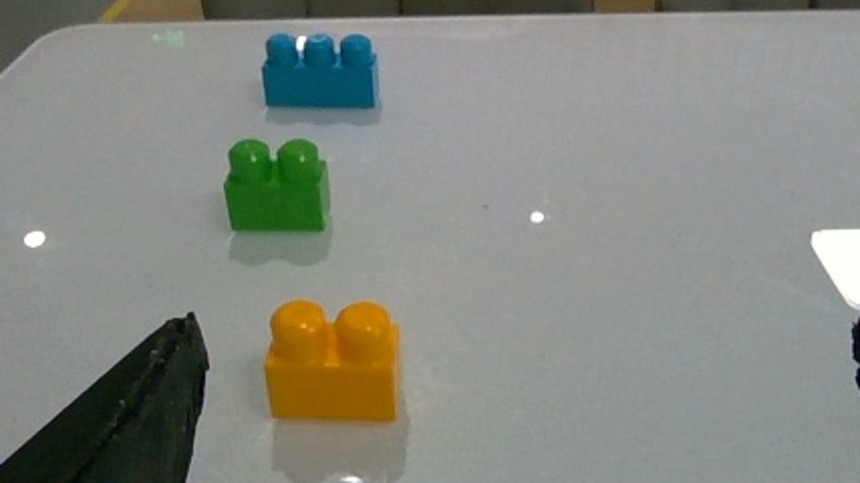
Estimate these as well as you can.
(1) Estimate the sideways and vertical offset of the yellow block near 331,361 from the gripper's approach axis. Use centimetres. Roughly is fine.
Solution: left by 6, down by 22
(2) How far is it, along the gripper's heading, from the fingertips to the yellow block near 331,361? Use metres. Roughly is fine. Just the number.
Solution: 0.20
